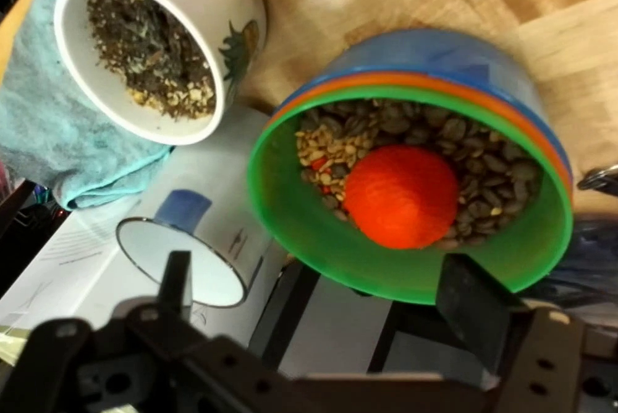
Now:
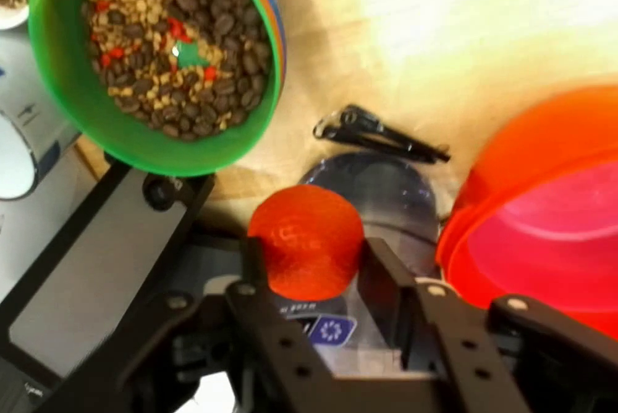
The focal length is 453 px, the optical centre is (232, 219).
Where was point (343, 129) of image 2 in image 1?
out of view
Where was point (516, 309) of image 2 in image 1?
on the gripper
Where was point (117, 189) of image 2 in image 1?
[325, 285]
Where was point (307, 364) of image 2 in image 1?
on the gripper
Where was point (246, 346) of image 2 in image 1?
on the gripper
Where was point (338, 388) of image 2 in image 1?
on the gripper
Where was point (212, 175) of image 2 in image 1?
hidden
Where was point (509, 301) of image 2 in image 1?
on the gripper
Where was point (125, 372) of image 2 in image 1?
on the gripper
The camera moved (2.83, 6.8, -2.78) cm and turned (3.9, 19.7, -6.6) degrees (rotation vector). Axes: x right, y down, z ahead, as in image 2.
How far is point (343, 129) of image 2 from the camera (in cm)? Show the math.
Match in image 1: out of view, so can't triangulate
Depth ≈ 26.6 cm
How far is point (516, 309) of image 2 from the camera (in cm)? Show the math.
Match in image 1: it moves with the camera, so can't triangulate
Depth ≈ 11.6 cm
